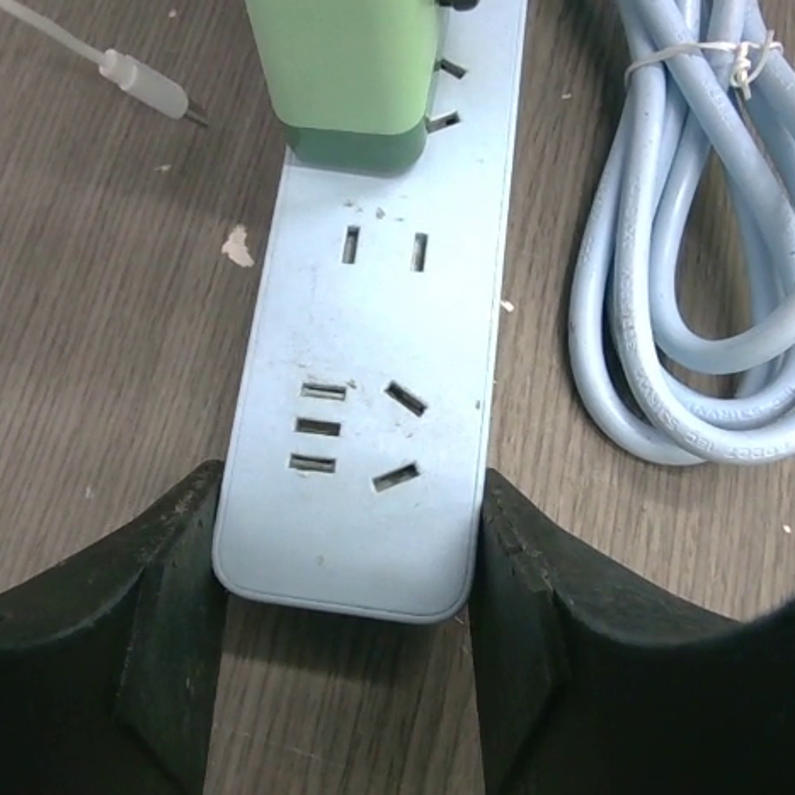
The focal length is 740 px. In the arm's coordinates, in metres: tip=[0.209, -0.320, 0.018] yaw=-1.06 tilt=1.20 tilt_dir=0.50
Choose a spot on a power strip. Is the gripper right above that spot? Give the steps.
Power strip: pixel (344, 538)
Where the gripper would land: (344, 482)
Offset right in the picture ~ 0.000 m
Offset up in the picture ~ -0.015 m
Picture right, in the arm's axes = (cos(yaw), sin(yaw)) = (cos(-1.06), sin(-1.06)) = (0.489, -0.872)
Picture up, in the arm's axes = (-sin(yaw), cos(yaw)) = (0.872, 0.489)
Move = offset right * picture right + offset up * picture up = 0.000 * (0.489, -0.872) + (-0.015) * (0.872, 0.489) = (-0.013, -0.007) m
Goal = tip + move = (0.209, -0.320) + (-0.013, -0.007) = (0.196, -0.327) m
Distance to move = sqrt((-0.013)**2 + (-0.007)**2) = 0.015 m
Lined up (within 0.02 m)? 0.015 < 0.02, so yes
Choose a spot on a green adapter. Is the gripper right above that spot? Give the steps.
Green adapter: pixel (349, 33)
Where the gripper would land: (344, 482)
Offset right in the picture ~ -0.002 m
Offset up in the picture ~ 0.052 m
Picture right, in the arm's axes = (cos(yaw), sin(yaw)) = (cos(-1.06), sin(-1.06)) = (0.489, -0.872)
Picture up, in the arm's axes = (-sin(yaw), cos(yaw)) = (0.872, 0.489)
Move = offset right * picture right + offset up * picture up = -0.002 * (0.489, -0.872) + 0.052 * (0.872, 0.489) = (0.044, 0.027) m
Goal = tip + move = (0.209, -0.320) + (0.044, 0.027) = (0.253, -0.293) m
Distance to move = sqrt(0.044**2 + 0.027**2) = 0.052 m
Lined up (within 0.02 m)? 0.052 >= 0.02, so no
